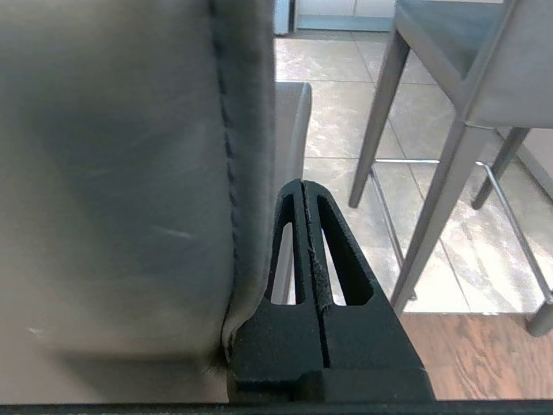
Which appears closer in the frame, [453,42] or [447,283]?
[453,42]

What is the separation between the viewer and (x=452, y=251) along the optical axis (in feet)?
3.491

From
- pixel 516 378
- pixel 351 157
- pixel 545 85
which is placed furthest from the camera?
pixel 351 157

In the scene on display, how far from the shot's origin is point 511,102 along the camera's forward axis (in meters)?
0.489

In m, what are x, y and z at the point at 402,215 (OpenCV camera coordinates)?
(0.389, 0.023, 1.159)

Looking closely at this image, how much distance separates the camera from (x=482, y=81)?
19.37 inches

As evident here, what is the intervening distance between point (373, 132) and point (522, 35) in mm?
562

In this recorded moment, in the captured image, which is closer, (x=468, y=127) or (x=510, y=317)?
(x=468, y=127)

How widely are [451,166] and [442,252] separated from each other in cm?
55.6

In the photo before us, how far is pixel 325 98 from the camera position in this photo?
164.2cm

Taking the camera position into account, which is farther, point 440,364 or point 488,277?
point 488,277

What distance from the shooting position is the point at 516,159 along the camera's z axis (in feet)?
4.577

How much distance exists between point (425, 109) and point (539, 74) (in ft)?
4.091

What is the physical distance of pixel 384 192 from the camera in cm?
122.6

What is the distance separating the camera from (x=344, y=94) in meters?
1.677

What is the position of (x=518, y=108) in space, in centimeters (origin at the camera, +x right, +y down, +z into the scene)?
(32.0, -13.1, 49.4)

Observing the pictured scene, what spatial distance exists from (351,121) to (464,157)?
1.004 meters

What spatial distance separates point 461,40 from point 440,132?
961mm

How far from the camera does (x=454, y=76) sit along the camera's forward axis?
0.567m

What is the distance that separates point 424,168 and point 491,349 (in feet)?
2.192

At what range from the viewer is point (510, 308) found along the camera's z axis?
3.091 feet

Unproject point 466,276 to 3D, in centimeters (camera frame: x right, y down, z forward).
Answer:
(51.4, 18.6, 100.7)

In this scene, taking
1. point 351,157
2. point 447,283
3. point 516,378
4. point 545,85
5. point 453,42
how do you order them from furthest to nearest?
point 351,157 → point 447,283 → point 516,378 → point 453,42 → point 545,85
